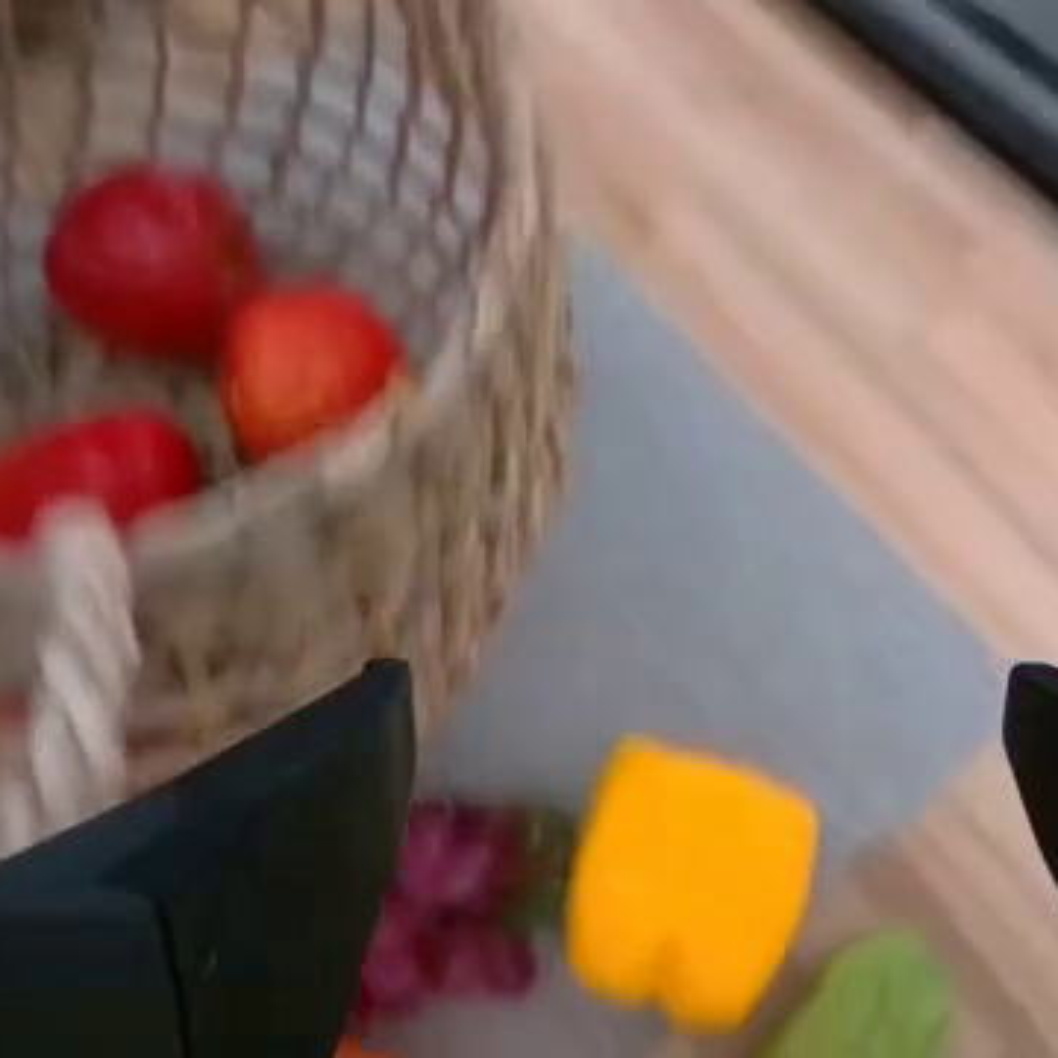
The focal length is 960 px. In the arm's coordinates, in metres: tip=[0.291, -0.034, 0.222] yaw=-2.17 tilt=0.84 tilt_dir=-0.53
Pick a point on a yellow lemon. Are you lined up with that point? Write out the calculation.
Yellow lemon: at (689, 877)
Spot straight below the gripper: (724, 890)
Offset right in the image: about -0.009 m
Offset up in the image: about 0.003 m
Image right, in the arm's axes = (cos(yaw), sin(yaw)) = (cos(-2.17), sin(-2.17)) = (-0.564, -0.826)
Image up, in the arm's axes = (-sin(yaw), cos(yaw)) = (0.826, -0.564)
Move = offset right * image right + offset up * image up = -0.009 * (-0.564, -0.826) + 0.003 * (0.826, -0.564) = (0.008, 0.006) m
Goal = tip + move = (0.291, -0.034) + (0.008, 0.006) = (0.299, -0.028) m
Length of the move = sqrt(0.008^2 + 0.006^2) = 0.010 m
Lined up (within 0.02 m)? 0.010 < 0.02, so yes
